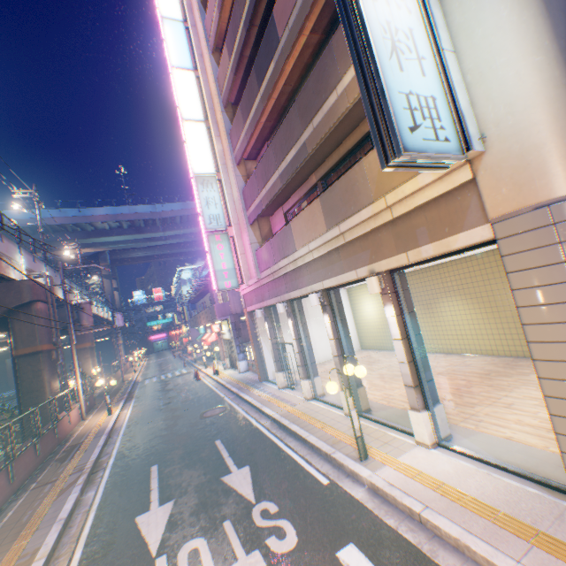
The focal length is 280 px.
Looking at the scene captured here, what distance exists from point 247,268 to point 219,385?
9.07 m

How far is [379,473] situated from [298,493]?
6.12 ft

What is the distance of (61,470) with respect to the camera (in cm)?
1027

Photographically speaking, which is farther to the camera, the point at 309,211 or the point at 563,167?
the point at 309,211

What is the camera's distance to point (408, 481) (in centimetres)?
562

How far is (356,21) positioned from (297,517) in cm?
849

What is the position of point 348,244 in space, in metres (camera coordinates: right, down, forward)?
(1.82, -1.08, 7.92)

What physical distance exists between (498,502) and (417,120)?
612 centimetres

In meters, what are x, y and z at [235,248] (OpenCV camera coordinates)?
(-2.80, -2.07, 16.77)

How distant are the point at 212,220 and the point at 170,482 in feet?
41.0

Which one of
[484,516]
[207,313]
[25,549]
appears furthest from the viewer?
[207,313]

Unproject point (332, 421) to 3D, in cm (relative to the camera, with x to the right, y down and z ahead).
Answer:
(162, 448, 916)

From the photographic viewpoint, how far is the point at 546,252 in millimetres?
4074

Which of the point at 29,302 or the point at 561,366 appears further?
the point at 29,302

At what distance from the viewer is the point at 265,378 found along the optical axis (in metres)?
16.9

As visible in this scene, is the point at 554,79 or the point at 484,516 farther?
the point at 484,516

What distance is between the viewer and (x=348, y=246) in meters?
7.90

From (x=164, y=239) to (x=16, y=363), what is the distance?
143ft

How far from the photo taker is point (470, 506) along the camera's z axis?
470 centimetres

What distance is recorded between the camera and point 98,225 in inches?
1891

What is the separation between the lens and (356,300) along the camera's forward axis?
63.7 feet

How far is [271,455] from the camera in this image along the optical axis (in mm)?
8289

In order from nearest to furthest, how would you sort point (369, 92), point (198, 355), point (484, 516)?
point (369, 92) → point (484, 516) → point (198, 355)
